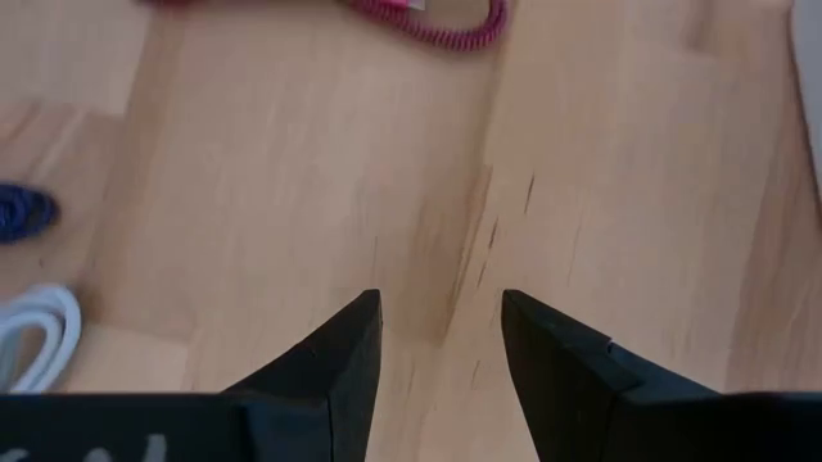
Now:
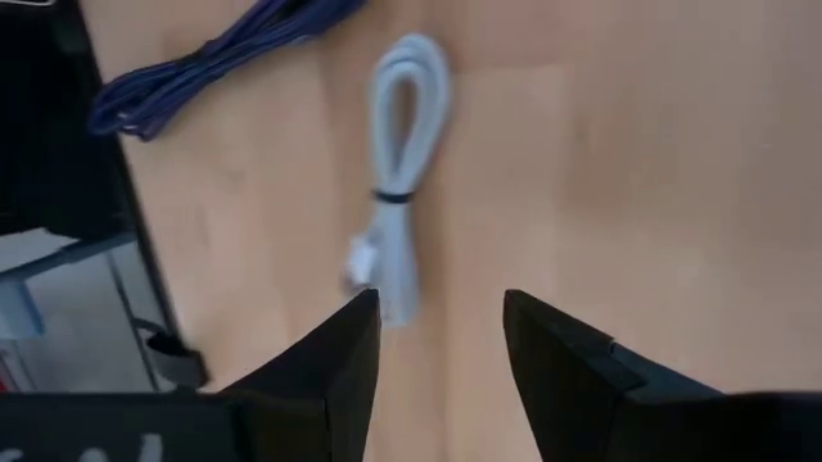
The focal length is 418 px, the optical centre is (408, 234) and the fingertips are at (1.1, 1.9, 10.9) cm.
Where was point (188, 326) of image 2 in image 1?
out of view
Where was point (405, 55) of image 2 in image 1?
[39, 305]
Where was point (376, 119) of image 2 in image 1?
out of view
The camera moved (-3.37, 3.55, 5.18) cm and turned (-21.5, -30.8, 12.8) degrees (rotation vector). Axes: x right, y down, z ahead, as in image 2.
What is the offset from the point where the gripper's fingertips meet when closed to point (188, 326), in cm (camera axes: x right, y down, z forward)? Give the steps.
Match in image 1: out of view, so can't triangulate
Depth by eye ≈ 28.6 cm
Right of the camera ≈ -15.2 cm
Down from the camera ≈ 6.4 cm
From the fingertips = (right, down, depth) - fingertips = (-15.2, 6.4, 28.6) - (1.1, 1.9, 10.9) = (-16.3, 4.5, 17.7) cm
Would closing now pinch that exact spot? no
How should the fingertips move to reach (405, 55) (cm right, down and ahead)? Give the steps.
Match in image 1: (39, 305)
Lens distortion: small
Corrected for the turn = (39, 305) rotated by (21.5, 30.8, -12.8) degrees = (334, 185)
Shift in y = 185 - 55 = 130 px
Pixels from centre = 185 - 234 = -49 px
Depth = (focal length · move down - pixels from centre · move ahead) / shift = (418 · 3.55 - (-49) · 5.18) / 130 = (1483.9 - (-253.82)) / 130 = 1737.72 / 130 = 13.4 cm
Right of the camera = (x - centre x) · depth / focal length = (405 - 408) · 13.4 / 418 = -0.1 cm
Down from the camera = (y - centre y) · depth / focal length = (55 - 234) · 13.4 / 418 = -5.7 cm
From the fingertips = (right, down, depth) - fingertips = (-0.1, -5.7, 13.4) - (1.1, 1.9, 10.9) = (-1.2, -7.6, 2.5) cm
Would closing now pinch that exact spot? no
